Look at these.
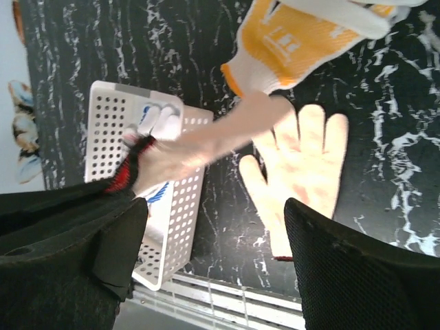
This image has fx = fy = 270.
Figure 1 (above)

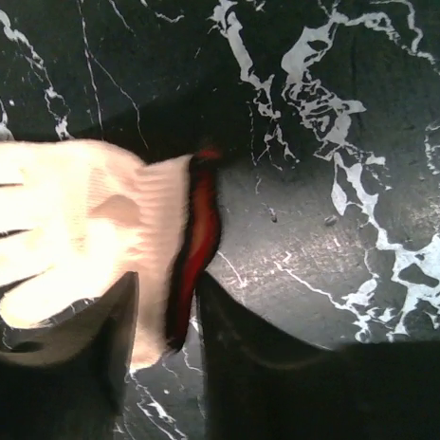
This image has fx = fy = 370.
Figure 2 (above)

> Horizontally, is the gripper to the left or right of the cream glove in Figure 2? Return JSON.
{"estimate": "right"}
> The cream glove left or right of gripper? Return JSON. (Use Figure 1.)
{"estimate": "right"}
